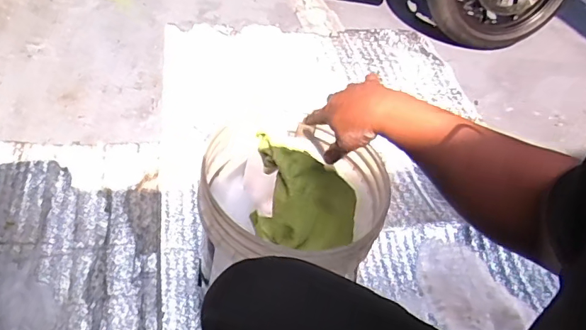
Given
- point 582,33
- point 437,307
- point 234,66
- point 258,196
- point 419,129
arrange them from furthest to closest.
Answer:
point 582,33 → point 234,66 → point 437,307 → point 258,196 → point 419,129

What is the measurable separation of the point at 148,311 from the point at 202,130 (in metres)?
0.50

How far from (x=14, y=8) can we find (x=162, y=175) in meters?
0.93

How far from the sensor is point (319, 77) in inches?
57.22

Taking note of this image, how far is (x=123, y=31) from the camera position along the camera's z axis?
1.47 m

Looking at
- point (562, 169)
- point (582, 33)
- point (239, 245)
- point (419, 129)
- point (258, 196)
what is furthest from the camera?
point (582, 33)

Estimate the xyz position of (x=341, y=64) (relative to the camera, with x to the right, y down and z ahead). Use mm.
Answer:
(162, -341, 1530)

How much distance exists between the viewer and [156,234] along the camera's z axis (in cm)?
100.1

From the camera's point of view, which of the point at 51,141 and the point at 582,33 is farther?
the point at 582,33

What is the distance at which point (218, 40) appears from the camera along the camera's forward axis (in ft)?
4.94

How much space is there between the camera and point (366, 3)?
1849mm

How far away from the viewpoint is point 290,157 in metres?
0.74

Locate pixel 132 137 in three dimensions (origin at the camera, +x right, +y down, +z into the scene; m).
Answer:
(-0.435, -0.074, 1.182)

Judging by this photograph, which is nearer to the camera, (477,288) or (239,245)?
(239,245)

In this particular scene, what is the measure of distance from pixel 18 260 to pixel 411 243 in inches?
33.85

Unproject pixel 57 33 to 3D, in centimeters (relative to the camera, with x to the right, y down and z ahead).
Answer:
(-78.7, -43.7, 140.9)

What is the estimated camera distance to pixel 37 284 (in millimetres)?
894

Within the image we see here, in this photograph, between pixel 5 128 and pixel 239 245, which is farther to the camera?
pixel 5 128

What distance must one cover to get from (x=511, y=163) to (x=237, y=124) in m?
0.85

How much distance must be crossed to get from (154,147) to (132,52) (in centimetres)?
42.6

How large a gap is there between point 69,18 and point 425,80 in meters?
1.24

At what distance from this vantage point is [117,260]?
953mm

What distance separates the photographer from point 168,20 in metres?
1.54
